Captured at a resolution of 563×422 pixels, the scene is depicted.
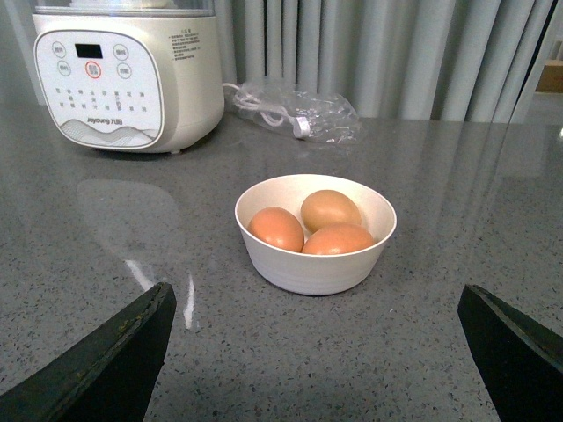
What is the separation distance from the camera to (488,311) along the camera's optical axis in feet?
0.285

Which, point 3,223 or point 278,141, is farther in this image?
point 278,141

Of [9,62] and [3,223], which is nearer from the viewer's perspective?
[3,223]

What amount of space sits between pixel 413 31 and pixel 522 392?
0.659 m

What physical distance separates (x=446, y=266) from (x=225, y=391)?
19.4 centimetres

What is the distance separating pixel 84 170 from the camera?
0.434 metres

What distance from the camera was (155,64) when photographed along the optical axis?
14.94 inches

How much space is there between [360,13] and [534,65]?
1.037 feet

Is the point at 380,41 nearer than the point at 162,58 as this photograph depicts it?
No

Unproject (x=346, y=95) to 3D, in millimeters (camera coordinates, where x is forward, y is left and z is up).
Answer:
(676, -124, 233)

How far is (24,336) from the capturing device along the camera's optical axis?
0.214 meters

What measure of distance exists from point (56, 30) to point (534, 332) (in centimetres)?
47.5

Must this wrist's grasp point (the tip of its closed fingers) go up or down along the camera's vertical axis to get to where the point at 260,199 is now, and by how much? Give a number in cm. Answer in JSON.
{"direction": "up", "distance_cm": 3.6}

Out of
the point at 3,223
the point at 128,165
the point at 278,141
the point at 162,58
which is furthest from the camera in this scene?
the point at 278,141

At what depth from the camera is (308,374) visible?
0.195 meters

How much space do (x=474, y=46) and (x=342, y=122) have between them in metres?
0.285

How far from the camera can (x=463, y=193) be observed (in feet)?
1.287

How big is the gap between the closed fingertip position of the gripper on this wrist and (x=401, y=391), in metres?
0.125

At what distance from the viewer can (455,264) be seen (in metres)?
0.282

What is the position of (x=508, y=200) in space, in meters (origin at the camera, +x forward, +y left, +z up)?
(0.381, -0.248, 0.017)

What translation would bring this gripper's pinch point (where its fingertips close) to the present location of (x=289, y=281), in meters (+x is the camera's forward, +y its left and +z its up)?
(0.138, 0.003, -0.023)

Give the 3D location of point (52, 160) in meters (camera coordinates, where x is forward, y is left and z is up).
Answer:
(0.458, 0.303, 0.073)

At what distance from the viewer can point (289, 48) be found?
612 mm

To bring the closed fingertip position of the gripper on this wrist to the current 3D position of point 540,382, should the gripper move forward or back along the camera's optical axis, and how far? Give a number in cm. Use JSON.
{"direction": "back", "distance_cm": 2.8}

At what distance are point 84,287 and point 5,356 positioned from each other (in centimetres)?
6.0

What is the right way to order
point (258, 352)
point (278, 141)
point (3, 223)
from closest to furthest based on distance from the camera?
point (258, 352) < point (3, 223) < point (278, 141)

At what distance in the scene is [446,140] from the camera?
55.5 centimetres
